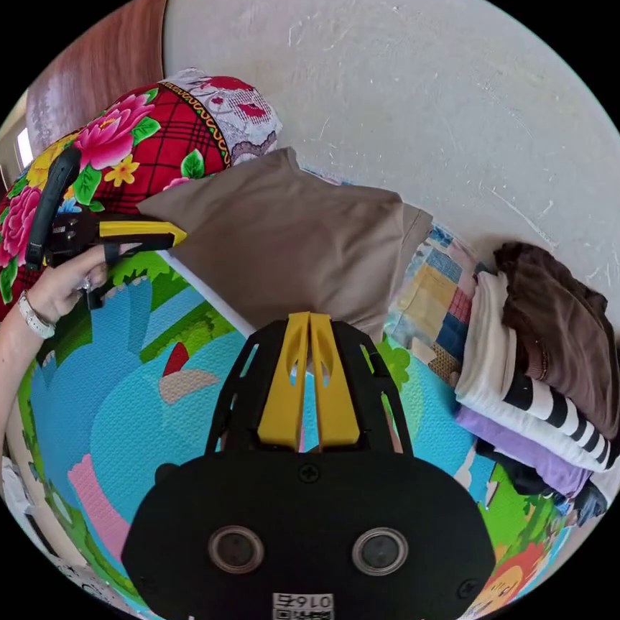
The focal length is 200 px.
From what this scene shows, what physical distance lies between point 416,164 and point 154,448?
868 mm

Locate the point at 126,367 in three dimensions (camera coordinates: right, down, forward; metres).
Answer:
(-0.348, 0.106, 0.280)

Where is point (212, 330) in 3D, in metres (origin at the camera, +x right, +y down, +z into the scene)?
(-0.178, 0.037, 0.343)

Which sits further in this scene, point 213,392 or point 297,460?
point 213,392

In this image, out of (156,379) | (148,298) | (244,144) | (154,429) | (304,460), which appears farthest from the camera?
(244,144)

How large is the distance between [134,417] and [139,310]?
22.0cm

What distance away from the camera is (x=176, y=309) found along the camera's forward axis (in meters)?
0.355

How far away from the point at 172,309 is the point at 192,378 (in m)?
0.154

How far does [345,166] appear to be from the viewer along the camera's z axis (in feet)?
1.907

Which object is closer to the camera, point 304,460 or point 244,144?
point 304,460

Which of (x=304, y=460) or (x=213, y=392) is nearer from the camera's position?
(x=304, y=460)

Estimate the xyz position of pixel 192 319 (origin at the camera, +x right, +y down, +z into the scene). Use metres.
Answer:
(-0.224, 0.017, 0.349)

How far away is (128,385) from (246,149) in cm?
76.5

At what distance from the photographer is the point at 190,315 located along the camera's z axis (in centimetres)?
35.3

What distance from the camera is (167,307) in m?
0.353

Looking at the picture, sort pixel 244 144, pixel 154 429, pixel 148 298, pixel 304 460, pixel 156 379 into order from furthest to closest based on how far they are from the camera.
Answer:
pixel 244 144 > pixel 148 298 > pixel 156 379 > pixel 154 429 > pixel 304 460

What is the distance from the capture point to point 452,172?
15.20 inches

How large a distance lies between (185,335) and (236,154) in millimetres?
605

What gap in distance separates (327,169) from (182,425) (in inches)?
32.34

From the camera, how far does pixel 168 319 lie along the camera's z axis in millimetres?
342

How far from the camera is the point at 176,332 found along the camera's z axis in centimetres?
33.1

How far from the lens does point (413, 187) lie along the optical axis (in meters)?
0.491

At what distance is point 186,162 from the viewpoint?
426mm
